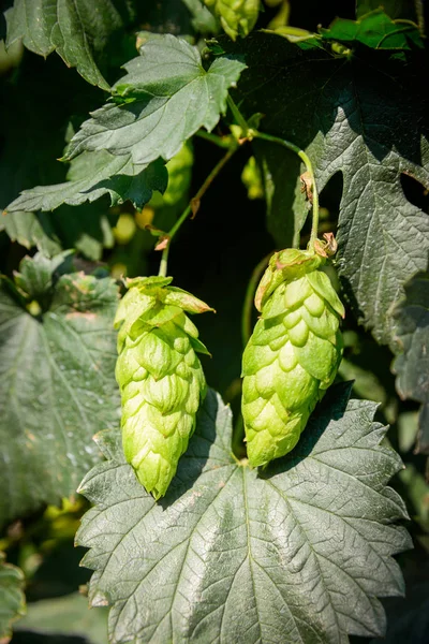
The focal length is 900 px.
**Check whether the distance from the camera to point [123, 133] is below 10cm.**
no

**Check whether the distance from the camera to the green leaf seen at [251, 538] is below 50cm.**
yes

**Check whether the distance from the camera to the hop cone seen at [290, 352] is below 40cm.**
yes

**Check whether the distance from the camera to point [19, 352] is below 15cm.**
no

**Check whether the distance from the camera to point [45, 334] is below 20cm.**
no

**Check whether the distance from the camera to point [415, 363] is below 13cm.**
no

